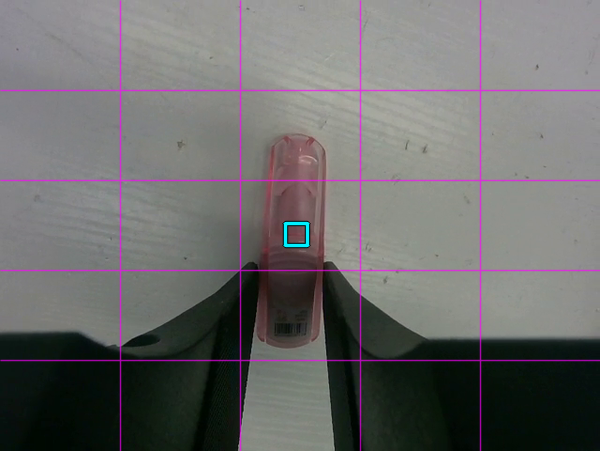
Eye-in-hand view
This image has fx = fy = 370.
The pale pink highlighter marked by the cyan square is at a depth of 0.14 metres.
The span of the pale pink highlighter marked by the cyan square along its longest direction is 0.08 metres.
